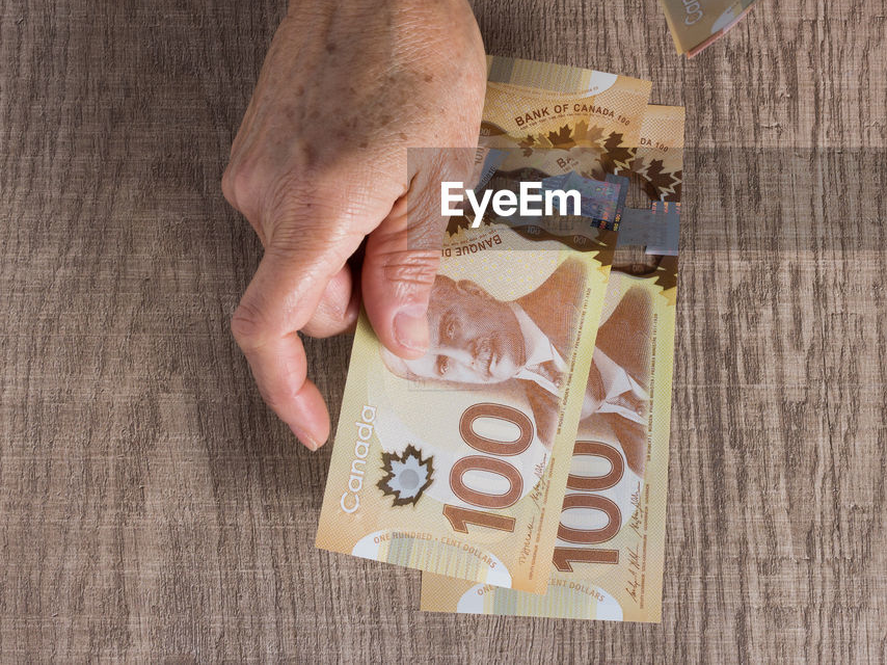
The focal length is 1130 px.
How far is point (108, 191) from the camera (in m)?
0.342
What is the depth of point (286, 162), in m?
0.298
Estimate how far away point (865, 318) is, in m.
0.338
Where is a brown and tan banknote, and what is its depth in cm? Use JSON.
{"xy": [484, 366], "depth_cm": 32.9}
